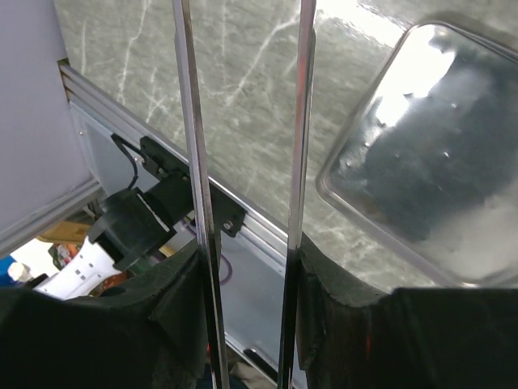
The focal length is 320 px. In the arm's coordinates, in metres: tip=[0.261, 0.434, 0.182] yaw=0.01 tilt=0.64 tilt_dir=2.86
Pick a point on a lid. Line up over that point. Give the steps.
Lid: at (422, 169)
Where the gripper would land: (379, 107)
Offset right in the picture: about 0.046 m
Offset up in the picture: about -0.043 m
Picture right, in the arm's axes = (cos(yaw), sin(yaw)) = (cos(0.01), sin(0.01)) = (1.000, 0.010)
Picture up, in the arm's axes = (-sin(yaw), cos(yaw)) = (-0.010, 1.000)
Move = offset right * picture right + offset up * picture up = 0.046 * (1.000, 0.010) + (-0.043) * (-0.010, 1.000) = (0.046, -0.043) m
Goal = tip + move = (0.261, 0.434) + (0.046, -0.043) = (0.307, 0.391) m
Distance to move = sqrt(0.046^2 + (-0.043)^2) = 0.063 m
Lined up already (within 0.02 m)? 0.063 >= 0.02, so no
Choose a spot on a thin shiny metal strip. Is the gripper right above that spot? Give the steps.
Thin shiny metal strip: at (184, 44)
Where the gripper would land: (379, 107)
Offset right in the picture: about -0.008 m
Offset up in the picture: about 0.085 m
Picture right, in the arm's axes = (cos(yaw), sin(yaw)) = (cos(0.01), sin(0.01)) = (1.000, 0.010)
Picture up, in the arm's axes = (-sin(yaw), cos(yaw)) = (-0.010, 1.000)
Move = offset right * picture right + offset up * picture up = -0.008 * (1.000, 0.010) + 0.085 * (-0.010, 1.000) = (-0.009, 0.085) m
Goal = tip + move = (0.261, 0.434) + (-0.009, 0.085) = (0.252, 0.519) m
Distance to move = sqrt((-0.009)^2 + 0.085^2) = 0.085 m
Lined up (within 0.02 m)? 0.085 >= 0.02, so no
